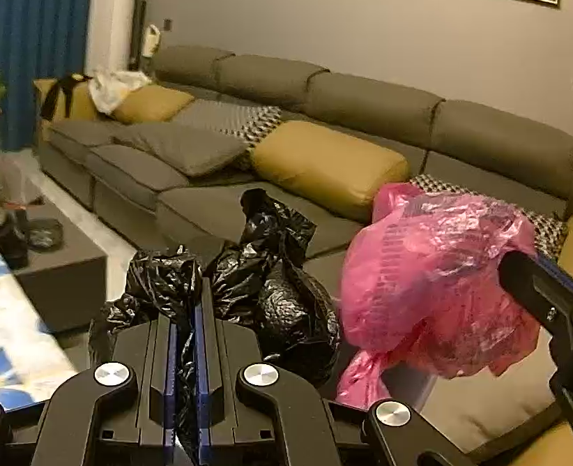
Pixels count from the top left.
Operator: Looking at this photo, what's the depth of the spot at pixel <23, 459>?
Robot: 5.8 cm
Operator: distance camera the spot at pixel <541, 78>
Robot: 146.7 cm
Operator: Which is closer to where the photo was taken from, the spot at pixel <12, 23> or the crumpled black trash bag at <275, 289>?
Robot: the crumpled black trash bag at <275, 289>
Operator: which of the spot at pixel <369, 103> and the spot at pixel <506, 300> does the camera see from farther away
Robot: the spot at pixel <369, 103>
Operator: How far is the spot at pixel <541, 78> from the crumpled black trash bag at <275, 289>?
Robot: 184.0 cm
Operator: Is the spot at pixel <119, 31> in excess of 110 cm from the lens? Reply YES or NO.
Robot: YES
